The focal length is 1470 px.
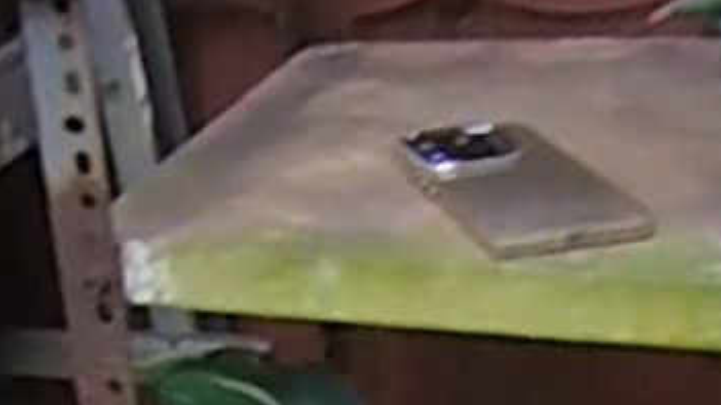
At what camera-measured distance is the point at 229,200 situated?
754 millimetres

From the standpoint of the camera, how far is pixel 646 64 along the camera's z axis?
92.9cm

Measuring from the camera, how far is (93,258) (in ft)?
2.338

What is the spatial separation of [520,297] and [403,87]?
0.326 meters

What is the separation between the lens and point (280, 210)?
734 mm

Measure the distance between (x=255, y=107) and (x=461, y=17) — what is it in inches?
13.23

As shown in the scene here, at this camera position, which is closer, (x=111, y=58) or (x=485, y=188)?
(x=485, y=188)

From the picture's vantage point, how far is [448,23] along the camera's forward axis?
1188mm

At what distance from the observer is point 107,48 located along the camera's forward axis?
43.59 inches

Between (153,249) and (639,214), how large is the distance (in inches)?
8.94

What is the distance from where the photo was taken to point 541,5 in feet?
3.973

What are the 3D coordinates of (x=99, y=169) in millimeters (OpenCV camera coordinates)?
(-124, -16, 695)

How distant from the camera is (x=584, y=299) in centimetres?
64.4

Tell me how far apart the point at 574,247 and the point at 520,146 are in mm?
120

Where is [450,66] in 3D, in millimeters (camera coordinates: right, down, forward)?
(60, -90, 978)

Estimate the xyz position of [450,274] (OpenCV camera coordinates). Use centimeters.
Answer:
(4.0, 3.2, 66.0)

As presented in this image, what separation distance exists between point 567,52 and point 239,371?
1.109 ft

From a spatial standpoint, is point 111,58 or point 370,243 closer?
point 370,243

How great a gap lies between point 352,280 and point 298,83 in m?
0.293

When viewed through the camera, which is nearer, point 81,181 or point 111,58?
point 81,181

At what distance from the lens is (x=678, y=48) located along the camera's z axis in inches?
36.51
